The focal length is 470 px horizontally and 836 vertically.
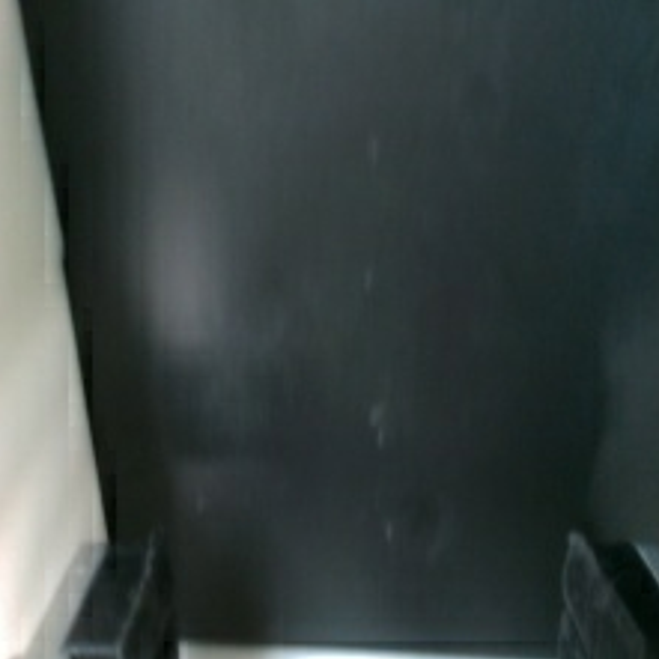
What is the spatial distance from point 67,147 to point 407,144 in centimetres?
5.1

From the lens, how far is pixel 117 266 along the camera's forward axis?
73 mm

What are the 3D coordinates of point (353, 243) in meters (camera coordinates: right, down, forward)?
(0.004, -0.008, 0.080)

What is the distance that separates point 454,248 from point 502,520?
0.027 m

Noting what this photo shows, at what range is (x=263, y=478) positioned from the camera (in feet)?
0.267

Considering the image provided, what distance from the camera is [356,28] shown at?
71mm

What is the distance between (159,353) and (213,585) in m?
0.028

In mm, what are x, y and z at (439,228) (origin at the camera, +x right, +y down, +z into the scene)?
(18, -10, 79)

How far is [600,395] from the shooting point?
8.1cm

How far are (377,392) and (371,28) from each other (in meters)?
0.036

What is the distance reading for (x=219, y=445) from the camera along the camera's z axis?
8.0cm

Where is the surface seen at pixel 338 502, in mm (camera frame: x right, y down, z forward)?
(2, 17, 82)

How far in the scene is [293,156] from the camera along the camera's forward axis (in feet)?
0.253

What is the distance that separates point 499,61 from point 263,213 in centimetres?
4.0

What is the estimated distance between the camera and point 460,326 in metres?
0.083

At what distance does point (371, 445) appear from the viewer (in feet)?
0.284

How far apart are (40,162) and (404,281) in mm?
57

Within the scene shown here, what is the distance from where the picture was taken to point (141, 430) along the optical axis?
81mm
